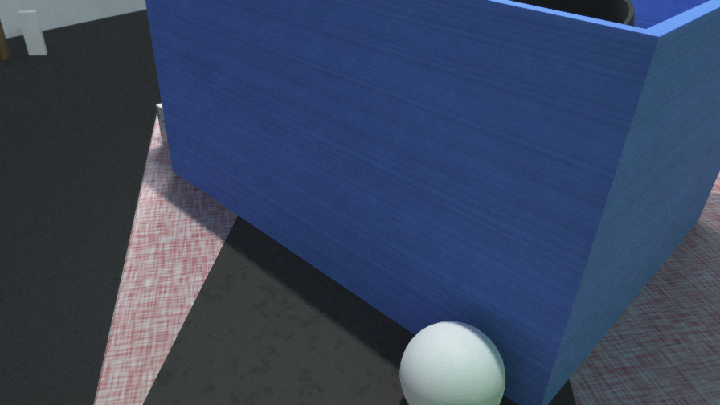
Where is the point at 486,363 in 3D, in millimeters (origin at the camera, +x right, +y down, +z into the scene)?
(66, 84, 289)

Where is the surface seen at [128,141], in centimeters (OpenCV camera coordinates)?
(-95.4, -25.4, 230.2)

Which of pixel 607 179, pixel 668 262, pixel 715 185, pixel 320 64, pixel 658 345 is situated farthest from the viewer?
pixel 715 185

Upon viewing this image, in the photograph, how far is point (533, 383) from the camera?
315 mm

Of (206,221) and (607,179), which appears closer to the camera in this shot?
(607,179)

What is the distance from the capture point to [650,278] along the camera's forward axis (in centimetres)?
43.5

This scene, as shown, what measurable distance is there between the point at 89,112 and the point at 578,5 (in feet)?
8.29

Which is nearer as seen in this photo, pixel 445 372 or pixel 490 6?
pixel 490 6

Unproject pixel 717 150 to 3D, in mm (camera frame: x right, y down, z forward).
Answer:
(273, -40, 426)

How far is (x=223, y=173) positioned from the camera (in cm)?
48.1

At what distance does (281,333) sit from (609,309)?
21.4 centimetres

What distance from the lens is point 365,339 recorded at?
370mm

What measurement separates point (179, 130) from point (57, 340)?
1113 mm

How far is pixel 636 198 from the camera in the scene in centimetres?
28.6

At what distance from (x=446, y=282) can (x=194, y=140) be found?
0.28m

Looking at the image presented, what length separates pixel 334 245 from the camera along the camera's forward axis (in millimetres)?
403

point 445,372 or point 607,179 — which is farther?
point 445,372

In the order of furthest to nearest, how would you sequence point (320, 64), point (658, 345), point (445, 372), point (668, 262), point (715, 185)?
point (715, 185), point (668, 262), point (658, 345), point (320, 64), point (445, 372)

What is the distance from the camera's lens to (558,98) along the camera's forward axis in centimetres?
24.3

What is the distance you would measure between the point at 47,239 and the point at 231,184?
1.51 m

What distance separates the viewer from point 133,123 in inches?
96.43

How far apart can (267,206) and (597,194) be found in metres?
0.27

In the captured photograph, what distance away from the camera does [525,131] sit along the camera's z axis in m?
0.26
